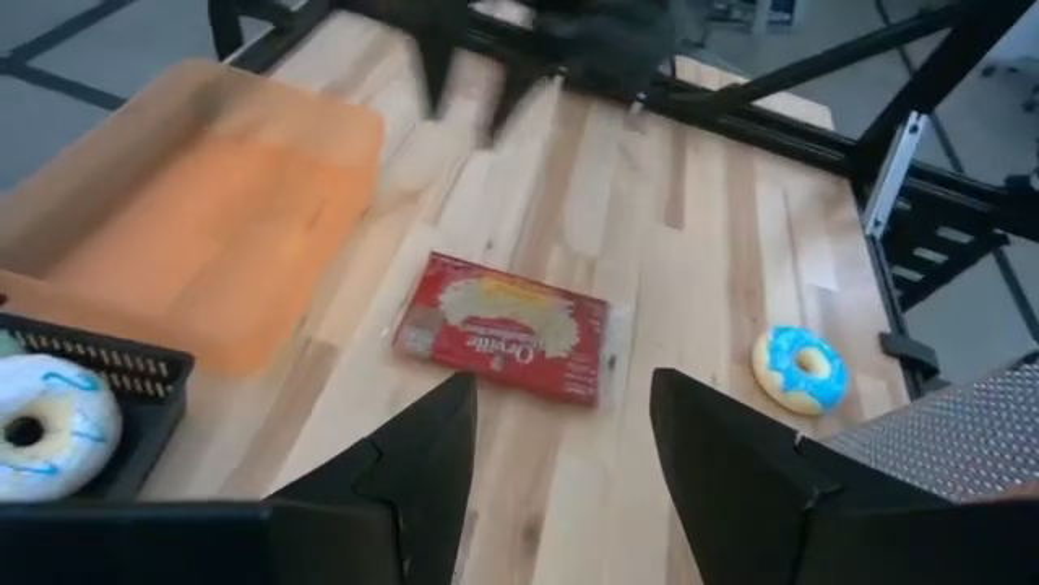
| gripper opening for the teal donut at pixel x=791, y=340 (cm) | 7.1 |
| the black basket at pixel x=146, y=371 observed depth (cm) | 32.1 |
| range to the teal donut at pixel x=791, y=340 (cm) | 46.6 |
